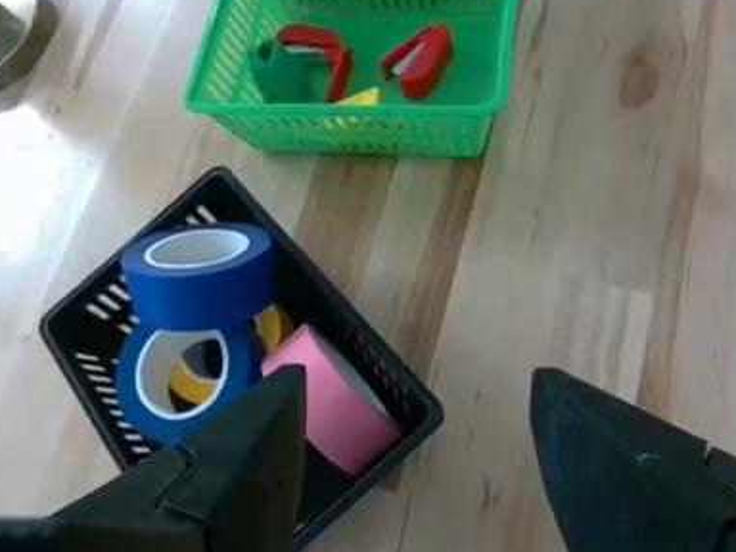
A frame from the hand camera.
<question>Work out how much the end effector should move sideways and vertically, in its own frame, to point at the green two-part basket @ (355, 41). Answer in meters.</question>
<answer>Left: 0.013 meters / up: 0.071 meters</answer>
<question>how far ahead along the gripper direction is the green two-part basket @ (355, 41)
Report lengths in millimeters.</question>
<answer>294 millimeters</answer>
